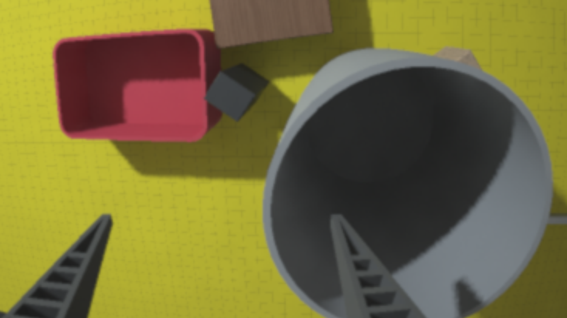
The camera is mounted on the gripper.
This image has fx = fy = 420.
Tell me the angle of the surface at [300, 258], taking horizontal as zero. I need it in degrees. 90°
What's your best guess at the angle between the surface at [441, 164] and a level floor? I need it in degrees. 88°
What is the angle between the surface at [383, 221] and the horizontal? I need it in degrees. 88°
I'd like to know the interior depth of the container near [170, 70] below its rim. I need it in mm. 54 millimeters
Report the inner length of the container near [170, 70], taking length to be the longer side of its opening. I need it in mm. 141 millimeters
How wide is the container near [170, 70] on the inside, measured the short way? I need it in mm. 88 millimeters
